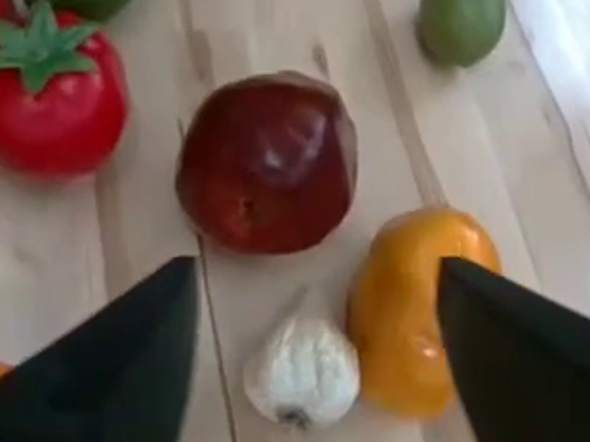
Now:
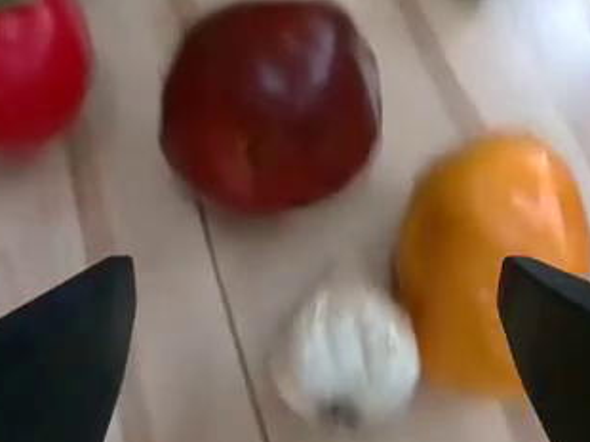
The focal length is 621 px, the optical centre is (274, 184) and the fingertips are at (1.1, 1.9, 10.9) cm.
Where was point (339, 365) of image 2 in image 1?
[298, 381]
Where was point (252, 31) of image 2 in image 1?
[259, 109]
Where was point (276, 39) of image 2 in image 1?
[279, 119]
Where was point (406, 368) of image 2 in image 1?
[348, 389]
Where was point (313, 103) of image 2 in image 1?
[302, 178]
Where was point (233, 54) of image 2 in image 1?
[242, 127]
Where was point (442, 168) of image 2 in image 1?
[397, 232]
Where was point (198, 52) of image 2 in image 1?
[215, 120]
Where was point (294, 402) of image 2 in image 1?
[260, 407]
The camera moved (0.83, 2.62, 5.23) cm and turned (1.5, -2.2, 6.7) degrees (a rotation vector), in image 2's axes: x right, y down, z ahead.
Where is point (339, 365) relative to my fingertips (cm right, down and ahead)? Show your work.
Same point in image 1: (298, 381)
Lens distortion: small
Corrected for the turn = (298, 381) rotated by (-1.5, 2.2, -6.7) degrees = (346, 394)
Shift in y = 394 - 365 = 29 px
Pixels from centre = 394 - 184 = 210 px
Depth = (focal length · move down - pixels from centre · move ahead) / shift = (621 · 2.62 - 210 · 5.23) / 29 = (1627.02 - 1098.3) / 29 = 528.72 / 29 = 18.2 cm
Right of the camera = (x - centre x) · depth / focal length = (339 - 274) · 18.2 / 621 = 1.9 cm
Down from the camera = (y - centre y) · depth / focal length = (365 - 184) · 18.2 / 621 = 5.3 cm
From the fingertips = (right, down, depth) - fingertips = (1.9, 5.3, 18.2) - (1.1, 1.9, 10.9) = (0.8, 3.4, 7.3) cm
If I closed now, would that point be between the fingertips? no
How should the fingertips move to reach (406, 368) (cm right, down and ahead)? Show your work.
Same point in image 1: (348, 389)
Lens distortion: small
Corrected for the turn = (348, 389) rotated by (-1.5, 2.2, -6.7) degrees = (398, 397)
Shift in y = 397 - 368 = 29 px
Pixels from centre = 397 - 184 = 213 px
Depth = (focal length · move down - pixels from centre · move ahead) / shift = (621 · 2.62 - 213 · 5.23) / 29 = (1627.02 - 1113.99) / 29 = 513.03 / 29 = 17.7 cm
Right of the camera = (x - centre x) · depth / focal length = (406 - 274) · 17.7 / 621 = 3.8 cm
Down from the camera = (y - centre y) · depth / focal length = (368 - 184) · 17.7 / 621 = 5.2 cm
From the fingertips = (right, down, depth) - fingertips = (3.8, 5.2, 17.7) - (1.1, 1.9, 10.9) = (2.7, 3.3, 6.8) cm
If I closed now, would that point be between the fingertips? no
